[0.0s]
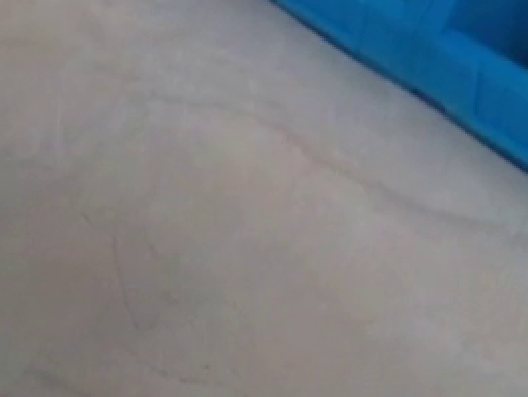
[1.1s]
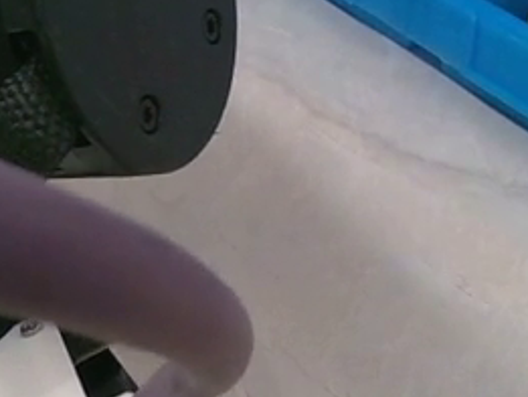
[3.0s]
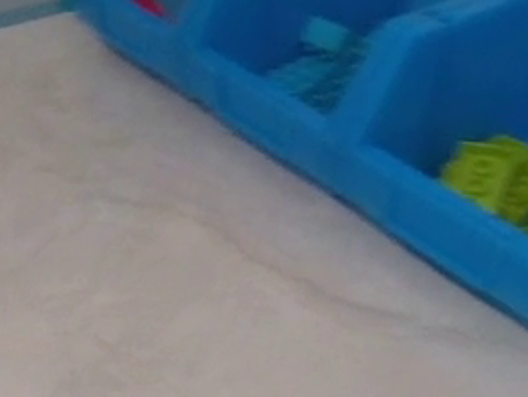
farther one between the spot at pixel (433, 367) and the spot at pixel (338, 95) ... the spot at pixel (338, 95)
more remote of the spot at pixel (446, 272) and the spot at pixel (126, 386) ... the spot at pixel (446, 272)
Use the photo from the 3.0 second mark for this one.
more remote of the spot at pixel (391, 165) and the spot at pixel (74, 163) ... the spot at pixel (74, 163)
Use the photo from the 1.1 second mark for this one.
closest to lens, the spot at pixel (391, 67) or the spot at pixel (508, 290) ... the spot at pixel (508, 290)
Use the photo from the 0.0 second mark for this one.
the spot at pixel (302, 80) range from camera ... 19.1 inches
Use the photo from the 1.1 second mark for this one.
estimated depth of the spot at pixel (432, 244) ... 14.6 inches
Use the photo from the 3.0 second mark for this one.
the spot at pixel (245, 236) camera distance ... 18.7 inches
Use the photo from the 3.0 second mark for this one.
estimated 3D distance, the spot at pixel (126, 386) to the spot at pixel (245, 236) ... 5.3 inches
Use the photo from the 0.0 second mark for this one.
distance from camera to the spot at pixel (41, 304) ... 13.9 inches
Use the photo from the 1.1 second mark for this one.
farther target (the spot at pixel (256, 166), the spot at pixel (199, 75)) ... the spot at pixel (256, 166)
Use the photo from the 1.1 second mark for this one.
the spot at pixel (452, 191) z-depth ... 15.6 inches
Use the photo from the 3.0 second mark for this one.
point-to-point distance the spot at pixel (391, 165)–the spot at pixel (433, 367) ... 4.4 inches
